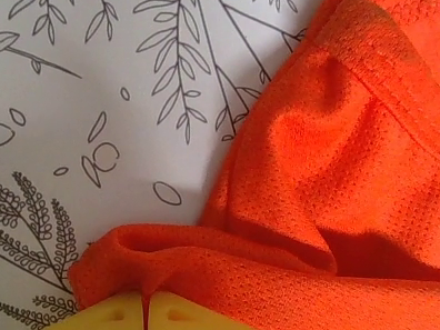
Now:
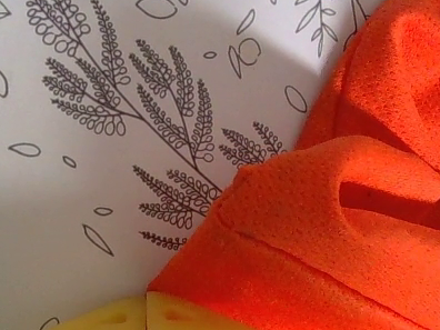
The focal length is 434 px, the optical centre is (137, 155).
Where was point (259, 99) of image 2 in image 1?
[125, 203]
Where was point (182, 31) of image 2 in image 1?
[25, 154]
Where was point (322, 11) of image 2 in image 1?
[185, 95]
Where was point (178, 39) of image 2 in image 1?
[21, 163]
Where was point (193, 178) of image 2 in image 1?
[64, 299]
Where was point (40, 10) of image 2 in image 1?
out of view
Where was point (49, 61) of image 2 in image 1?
out of view
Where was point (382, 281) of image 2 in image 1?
out of view
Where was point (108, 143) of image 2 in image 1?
out of view
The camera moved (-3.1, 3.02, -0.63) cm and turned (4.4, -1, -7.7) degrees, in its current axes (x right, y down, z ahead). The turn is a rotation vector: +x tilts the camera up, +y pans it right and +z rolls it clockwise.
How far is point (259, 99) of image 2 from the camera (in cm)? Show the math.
Match in image 1: (125, 203)
Lens distortion: small
With the camera's turn undone = (125, 203) rotated by (-4.4, 1, 7.7) degrees = (124, 235)
Disparity in y = 235 - 99 = 136 px
Pixels from centre = 235 - 155 = 80 px
Depth = (focal length * move down - pixels from centre * move ahead) / disparity = (434 * 3.02 - 80 * (-0.63)) / 136 = (1310.68 - (-50.4)) / 136 = 1361.08 / 136 = 10.0 cm
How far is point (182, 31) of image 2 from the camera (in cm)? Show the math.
Match in image 1: (25, 154)
Lens distortion: small
With the camera's turn undone = (25, 154) rotated by (-4.4, 1, 7.7) degrees = (32, 173)
Disparity in x = 32 - 182 = -150 px
Pixels from centre = 32 - 137 = -105 px
Depth = (focal length * move right - pixels from centre * move ahead) / disparity = (434 * (-3.1) - (-105) * (-0.63)) / (-150) = (-1345.4 - 66.15) / (-150) = -1411.55 / (-150) = 9.4 cm
